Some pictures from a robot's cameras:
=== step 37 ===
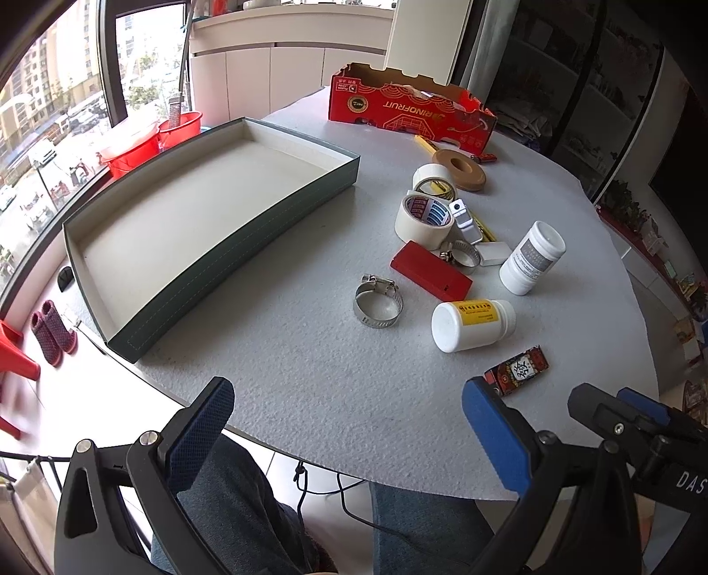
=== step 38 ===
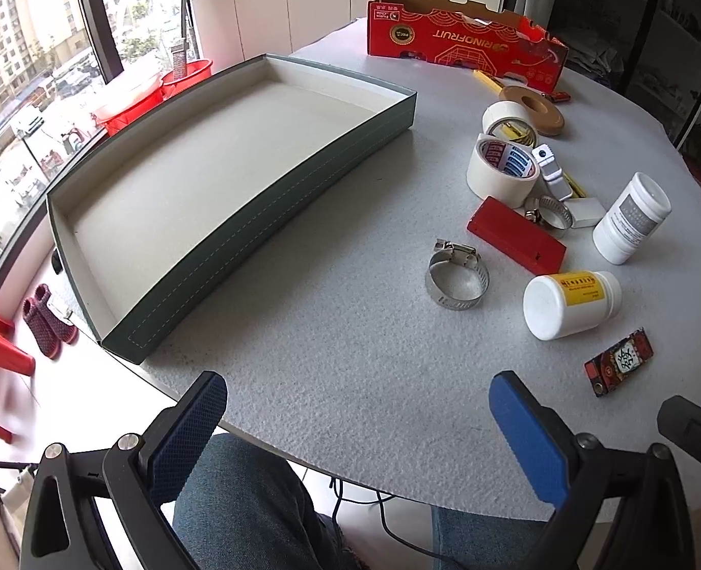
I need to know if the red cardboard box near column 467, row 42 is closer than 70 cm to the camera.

Yep.

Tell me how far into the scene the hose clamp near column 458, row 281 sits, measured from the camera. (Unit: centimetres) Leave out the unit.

17.5

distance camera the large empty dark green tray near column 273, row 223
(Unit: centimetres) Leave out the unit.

18.2

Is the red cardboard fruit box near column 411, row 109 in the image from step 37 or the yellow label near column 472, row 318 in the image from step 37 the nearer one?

yellow label

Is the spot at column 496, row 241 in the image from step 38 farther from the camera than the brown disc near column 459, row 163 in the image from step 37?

Nope.

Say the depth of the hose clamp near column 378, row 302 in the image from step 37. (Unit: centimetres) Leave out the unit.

20.6

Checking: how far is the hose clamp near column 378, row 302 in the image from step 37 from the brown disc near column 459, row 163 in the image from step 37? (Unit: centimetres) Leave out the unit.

28.0

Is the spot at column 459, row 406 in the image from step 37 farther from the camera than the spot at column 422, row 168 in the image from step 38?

Nope.

